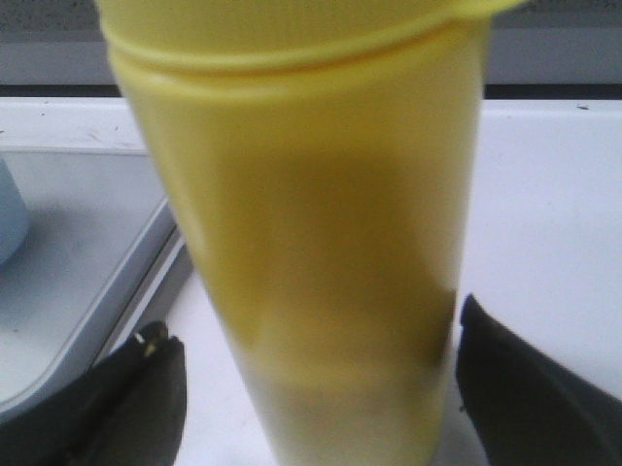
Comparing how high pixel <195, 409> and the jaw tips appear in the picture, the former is lower.
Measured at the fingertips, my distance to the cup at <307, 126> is 0.068 m.
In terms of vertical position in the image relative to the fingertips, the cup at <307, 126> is further up.
